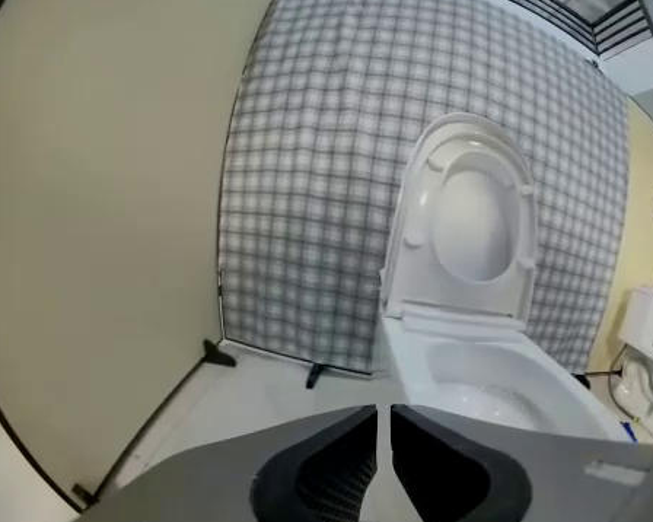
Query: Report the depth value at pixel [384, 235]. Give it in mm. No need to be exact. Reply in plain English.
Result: The camera depth at pixel [384, 235] is 718 millimeters.
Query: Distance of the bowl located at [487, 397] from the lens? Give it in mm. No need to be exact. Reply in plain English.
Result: Looking through the camera, the bowl located at [487, 397] is about 331 millimeters away.
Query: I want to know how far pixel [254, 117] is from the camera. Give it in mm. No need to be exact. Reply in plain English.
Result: From where the picture was taken, pixel [254, 117] is about 820 millimeters away.
